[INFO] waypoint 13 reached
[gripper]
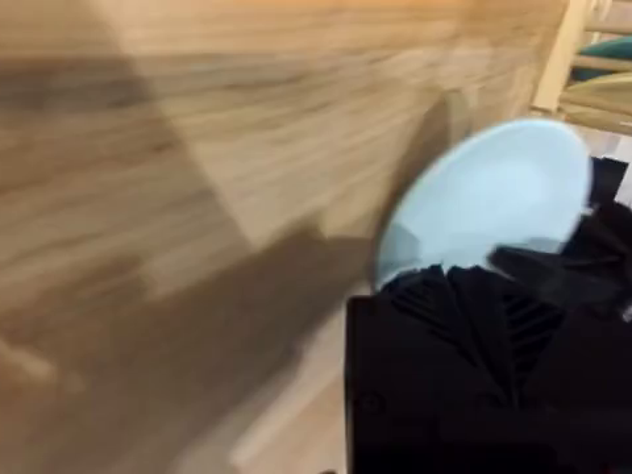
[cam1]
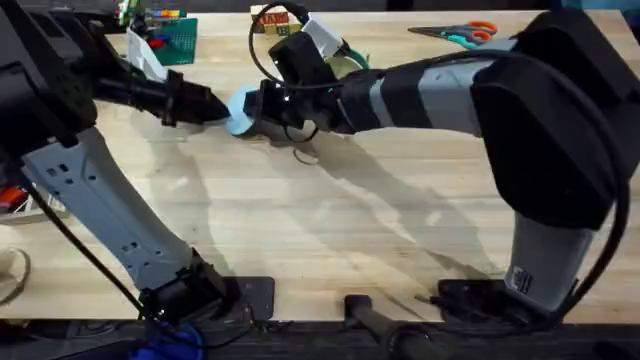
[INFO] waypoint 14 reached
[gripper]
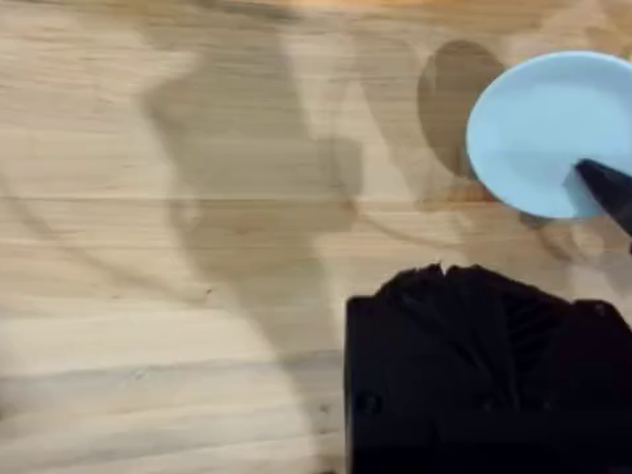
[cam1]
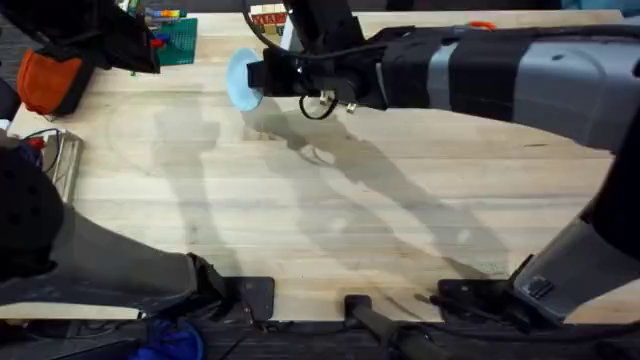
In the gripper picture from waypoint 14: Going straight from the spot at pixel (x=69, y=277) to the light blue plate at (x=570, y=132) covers 354 mm.
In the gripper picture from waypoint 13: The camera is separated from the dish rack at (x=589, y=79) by 340 mm.
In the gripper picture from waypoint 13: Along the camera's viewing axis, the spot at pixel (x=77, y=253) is 88 mm out.
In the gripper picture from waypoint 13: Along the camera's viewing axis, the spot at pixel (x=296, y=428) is 201 mm out.
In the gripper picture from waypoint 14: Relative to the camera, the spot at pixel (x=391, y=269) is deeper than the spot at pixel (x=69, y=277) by 60 mm.
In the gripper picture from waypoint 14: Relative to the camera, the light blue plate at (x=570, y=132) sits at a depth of 281 mm.
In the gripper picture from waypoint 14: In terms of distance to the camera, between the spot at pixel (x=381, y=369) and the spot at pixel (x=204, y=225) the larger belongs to the spot at pixel (x=204, y=225).
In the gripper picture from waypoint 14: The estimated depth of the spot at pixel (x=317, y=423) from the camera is 451 mm.
